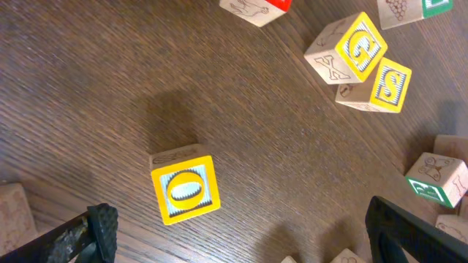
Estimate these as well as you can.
tool tip to the cube at column 437, row 174, distance please
(Unit: m) Format: JSON
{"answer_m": 0.201}
To center the gripper's aim on the block at column 344, row 55, which vertical direction in the camera picture? Format: JSON
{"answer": "up"}
Give the horizontal offset in the image from the fingertips to the block at column 344, row 55. (Unit: m) Format: JSON Count left as positive.
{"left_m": -0.066}
What's the forward offset of the block at column 344, row 55 from the fingertips along the tool axis, in m? Format: JSON
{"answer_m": 0.076}
